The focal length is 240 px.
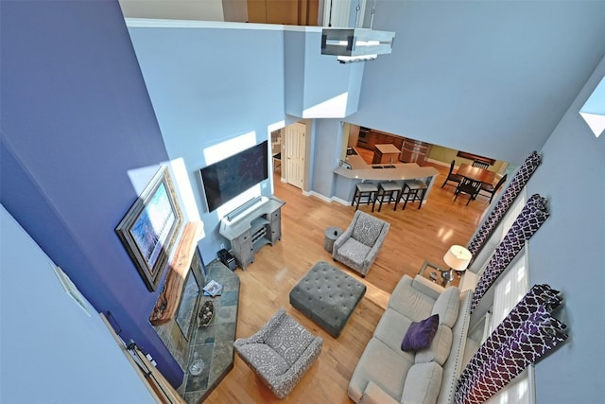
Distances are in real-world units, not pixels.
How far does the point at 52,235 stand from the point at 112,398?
0.94 meters

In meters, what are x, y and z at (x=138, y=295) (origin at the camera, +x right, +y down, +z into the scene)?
(-1.41, 0.81, 2.06)

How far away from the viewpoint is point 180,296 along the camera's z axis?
252cm

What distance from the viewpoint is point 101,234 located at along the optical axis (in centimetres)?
169

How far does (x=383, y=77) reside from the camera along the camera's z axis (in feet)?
15.2

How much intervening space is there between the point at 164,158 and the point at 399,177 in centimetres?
517

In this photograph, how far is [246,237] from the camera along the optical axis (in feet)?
14.2

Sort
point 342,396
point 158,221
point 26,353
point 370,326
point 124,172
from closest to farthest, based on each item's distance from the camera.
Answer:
point 26,353, point 124,172, point 158,221, point 342,396, point 370,326

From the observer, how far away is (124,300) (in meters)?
1.87

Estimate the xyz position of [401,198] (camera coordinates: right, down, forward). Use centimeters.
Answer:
(266, -10, 645)

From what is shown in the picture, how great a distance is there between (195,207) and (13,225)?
2.64m

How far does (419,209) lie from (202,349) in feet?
19.0

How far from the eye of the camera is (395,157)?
8.27 meters

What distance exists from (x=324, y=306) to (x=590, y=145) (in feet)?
11.4

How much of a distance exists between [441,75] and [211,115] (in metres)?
3.84

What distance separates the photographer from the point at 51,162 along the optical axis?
1350mm

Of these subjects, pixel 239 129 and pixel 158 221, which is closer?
pixel 158 221

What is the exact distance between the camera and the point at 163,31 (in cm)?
258

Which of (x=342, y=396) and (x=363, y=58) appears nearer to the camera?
(x=363, y=58)

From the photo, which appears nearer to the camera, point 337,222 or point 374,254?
point 374,254

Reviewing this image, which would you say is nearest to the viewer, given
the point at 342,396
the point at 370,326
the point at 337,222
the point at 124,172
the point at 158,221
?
the point at 124,172

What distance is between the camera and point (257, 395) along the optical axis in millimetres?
3006

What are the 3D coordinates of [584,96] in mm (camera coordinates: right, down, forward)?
(3414, -1270, 2902)
